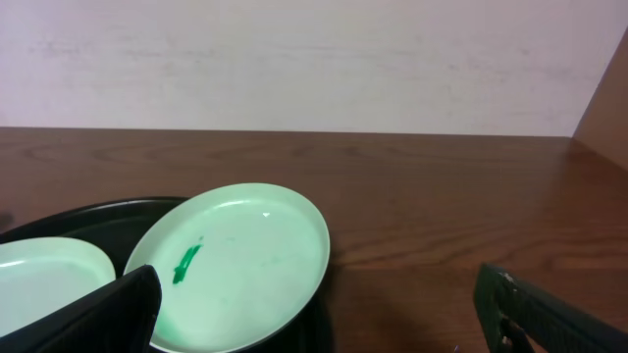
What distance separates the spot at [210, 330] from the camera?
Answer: 251mm
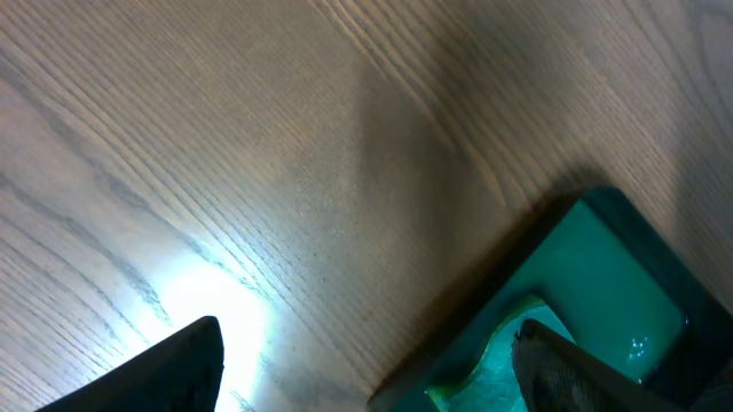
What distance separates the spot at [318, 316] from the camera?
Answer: 285mm
